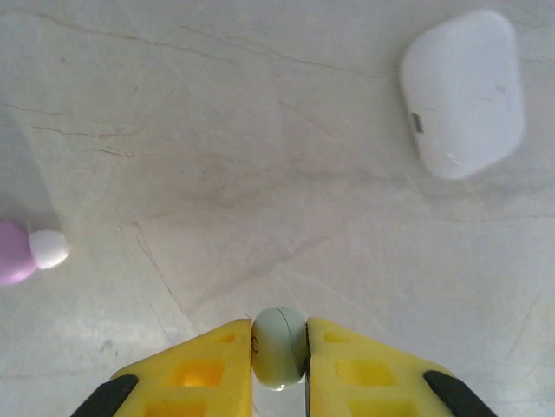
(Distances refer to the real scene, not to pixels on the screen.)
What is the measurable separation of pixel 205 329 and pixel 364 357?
0.085 meters

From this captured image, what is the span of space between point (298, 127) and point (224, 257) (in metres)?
0.058

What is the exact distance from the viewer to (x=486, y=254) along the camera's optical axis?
0.572 feet

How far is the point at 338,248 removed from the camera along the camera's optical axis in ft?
0.482

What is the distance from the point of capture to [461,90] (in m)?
0.122

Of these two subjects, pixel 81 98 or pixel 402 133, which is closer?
pixel 81 98

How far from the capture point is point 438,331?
17.7cm

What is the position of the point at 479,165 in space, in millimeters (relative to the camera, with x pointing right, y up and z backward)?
(82, 18, -135)

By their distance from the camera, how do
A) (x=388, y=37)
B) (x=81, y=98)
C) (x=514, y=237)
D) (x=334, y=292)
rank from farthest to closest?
(x=514, y=237) → (x=334, y=292) → (x=388, y=37) → (x=81, y=98)

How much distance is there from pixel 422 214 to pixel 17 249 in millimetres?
156

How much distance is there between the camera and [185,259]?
12.8 centimetres

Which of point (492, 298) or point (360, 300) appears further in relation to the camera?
point (492, 298)

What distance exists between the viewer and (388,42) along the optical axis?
0.430 feet

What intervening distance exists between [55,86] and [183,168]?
0.045m

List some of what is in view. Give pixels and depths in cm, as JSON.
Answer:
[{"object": "white closed case", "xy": [462, 92], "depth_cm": 12.3}, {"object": "pink earbud", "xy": [23, 251], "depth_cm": 10.2}]

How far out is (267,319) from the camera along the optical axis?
86 millimetres

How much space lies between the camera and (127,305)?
0.415 feet

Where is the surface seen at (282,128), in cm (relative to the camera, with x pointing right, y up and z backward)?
(0.3, 3.0, -12.7)
